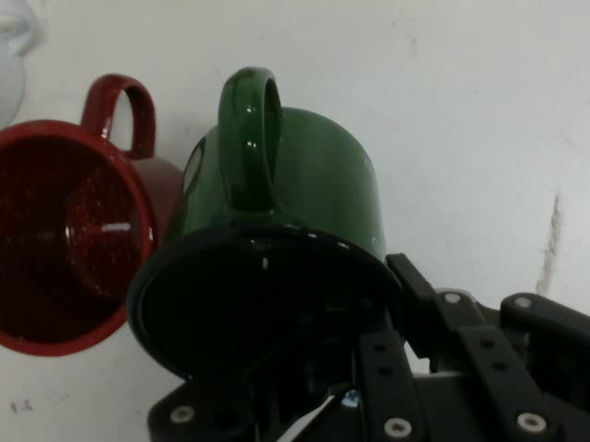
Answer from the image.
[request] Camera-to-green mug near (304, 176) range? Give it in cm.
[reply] 16.9cm.
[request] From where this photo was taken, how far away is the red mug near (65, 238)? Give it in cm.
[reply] 30.5cm.
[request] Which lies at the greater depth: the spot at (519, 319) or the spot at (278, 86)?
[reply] The spot at (278, 86).
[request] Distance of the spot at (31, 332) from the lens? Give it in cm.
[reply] 23.5cm.
